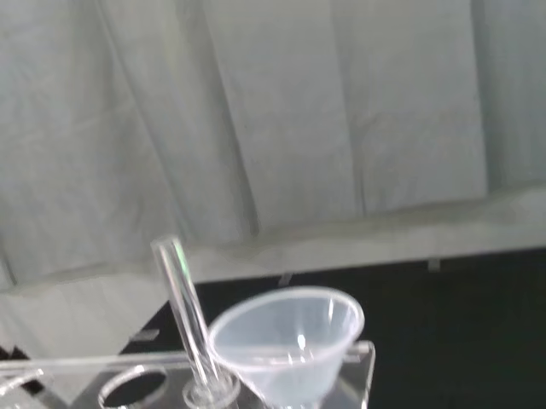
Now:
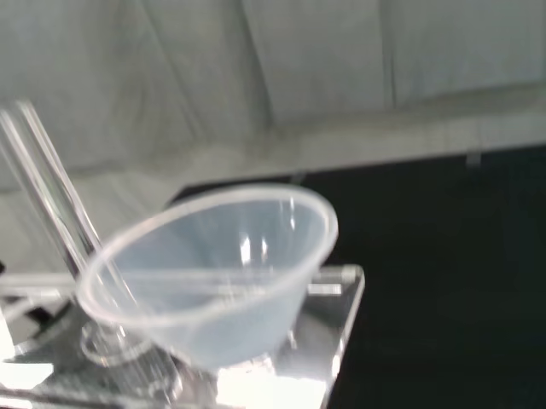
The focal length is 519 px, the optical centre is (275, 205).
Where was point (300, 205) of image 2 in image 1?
[338, 301]
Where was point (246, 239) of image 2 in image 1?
[301, 324]
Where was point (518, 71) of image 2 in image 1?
[464, 191]
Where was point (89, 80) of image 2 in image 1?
[92, 191]
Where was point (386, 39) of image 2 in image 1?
[355, 164]
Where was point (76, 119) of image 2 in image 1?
[75, 225]
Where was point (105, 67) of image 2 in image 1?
[108, 180]
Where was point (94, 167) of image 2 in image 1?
[86, 269]
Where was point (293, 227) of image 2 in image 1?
[335, 313]
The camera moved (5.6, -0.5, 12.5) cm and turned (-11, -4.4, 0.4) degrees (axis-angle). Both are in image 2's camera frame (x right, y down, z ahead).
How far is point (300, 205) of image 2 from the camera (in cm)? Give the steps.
In image 1: (338, 301)
Lens distortion: small
Corrected for the turn = (338, 301) rotated by (11, 4.4, -0.4) degrees = (378, 200)
Parallax in x = 378 − 300 = 78 px
Pixels from centre = 378 − 275 = 103 px
Depth = (focal length × move right − pixels from centre × move ahead) ÷ parallax = (519 × 5.6 − 103 × 12.5) ÷ 78 = (2906.4 − 1287.5) ÷ 78 = 1618.9 ÷ 78 = 20.8 cm
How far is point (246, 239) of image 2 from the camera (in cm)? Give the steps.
In image 1: (301, 324)
Lens distortion: small
Corrected for the turn = (301, 324) rotated by (11, 4.4, -0.4) degrees = (341, 222)
Parallax in x = 341 − 246 = 95 px
Pixels from centre = 341 − 275 = 66 px
Depth = (focal length × move right − pixels from centre × move ahead) ÷ parallax = (519 × 5.6 − 66 × 12.5) ÷ 95 = (2906.4 − 825) ÷ 95 = 2081.4 ÷ 95 = 21.9 cm
